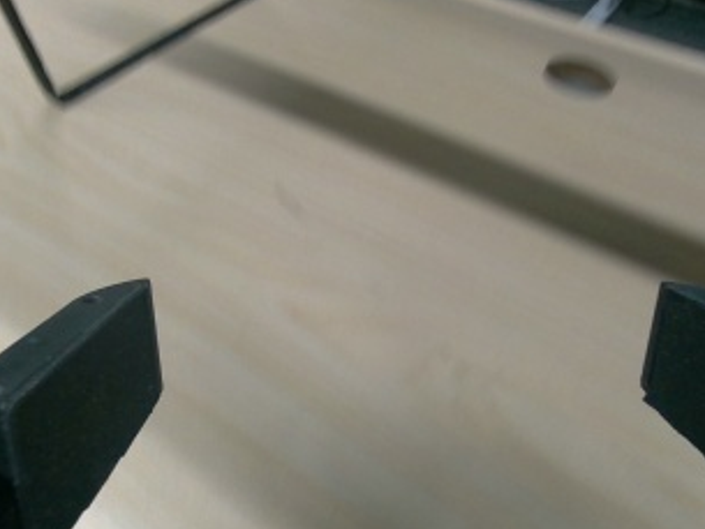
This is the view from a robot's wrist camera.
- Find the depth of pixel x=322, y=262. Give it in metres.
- ~0.320 metres
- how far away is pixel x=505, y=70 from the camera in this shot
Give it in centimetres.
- ~46.2 centimetres
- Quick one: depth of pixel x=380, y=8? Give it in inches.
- ~20.7 inches
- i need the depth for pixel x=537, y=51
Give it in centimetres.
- ~48.5 centimetres
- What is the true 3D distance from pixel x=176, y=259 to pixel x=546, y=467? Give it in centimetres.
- ~24.0 centimetres
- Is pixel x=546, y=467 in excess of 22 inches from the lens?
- nope
